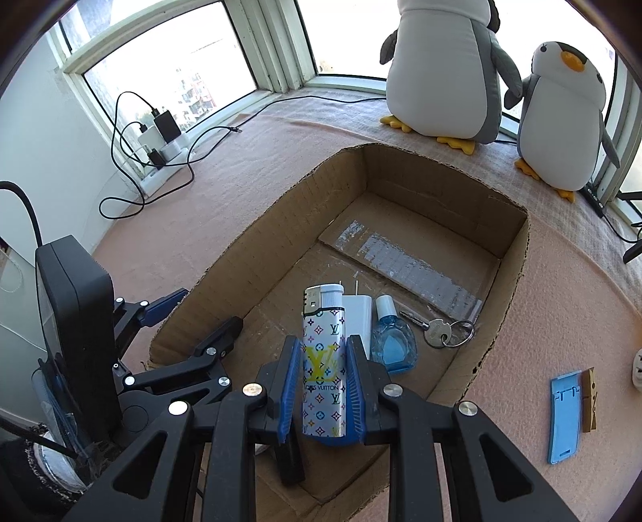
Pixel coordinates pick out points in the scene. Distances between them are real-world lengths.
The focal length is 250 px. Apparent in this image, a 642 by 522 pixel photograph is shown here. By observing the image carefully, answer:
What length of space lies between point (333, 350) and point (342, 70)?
0.607 meters

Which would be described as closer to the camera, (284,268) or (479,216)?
(479,216)

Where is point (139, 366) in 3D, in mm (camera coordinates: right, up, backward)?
(-203, -97, -206)

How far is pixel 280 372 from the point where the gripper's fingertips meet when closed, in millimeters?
43

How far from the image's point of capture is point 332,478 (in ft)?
0.417

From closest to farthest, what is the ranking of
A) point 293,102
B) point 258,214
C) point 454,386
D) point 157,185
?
point 454,386 < point 258,214 < point 157,185 < point 293,102

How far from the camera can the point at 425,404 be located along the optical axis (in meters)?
0.072

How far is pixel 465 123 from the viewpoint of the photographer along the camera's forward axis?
0.235m

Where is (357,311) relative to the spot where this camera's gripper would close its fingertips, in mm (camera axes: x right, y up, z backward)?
(22, 15, -34)

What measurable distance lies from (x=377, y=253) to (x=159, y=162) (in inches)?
17.72

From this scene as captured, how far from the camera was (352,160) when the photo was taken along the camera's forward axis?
208mm

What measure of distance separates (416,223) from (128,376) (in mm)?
257

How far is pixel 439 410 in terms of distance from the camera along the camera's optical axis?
0.227 feet

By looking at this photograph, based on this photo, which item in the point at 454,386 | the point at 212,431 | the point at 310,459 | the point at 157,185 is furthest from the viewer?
the point at 157,185

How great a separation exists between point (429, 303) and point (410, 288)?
0.019 m

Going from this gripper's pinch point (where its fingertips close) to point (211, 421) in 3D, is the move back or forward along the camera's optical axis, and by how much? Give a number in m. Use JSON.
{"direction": "back", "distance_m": 0.065}

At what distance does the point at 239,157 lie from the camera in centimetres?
35.5

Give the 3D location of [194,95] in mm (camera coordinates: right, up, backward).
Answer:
(-297, 425, -398)

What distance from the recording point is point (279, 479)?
4.94 inches

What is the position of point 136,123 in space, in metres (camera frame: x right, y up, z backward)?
(-0.367, 0.307, -0.310)

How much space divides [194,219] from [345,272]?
0.228m

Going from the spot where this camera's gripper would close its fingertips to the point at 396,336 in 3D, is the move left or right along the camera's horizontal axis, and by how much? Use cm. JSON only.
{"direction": "right", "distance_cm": 4.8}

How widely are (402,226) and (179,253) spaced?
0.848 feet

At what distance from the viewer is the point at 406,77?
0.773 feet

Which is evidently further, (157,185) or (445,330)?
(157,185)

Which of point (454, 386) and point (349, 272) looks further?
point (349, 272)

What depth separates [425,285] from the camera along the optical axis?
0.596 ft
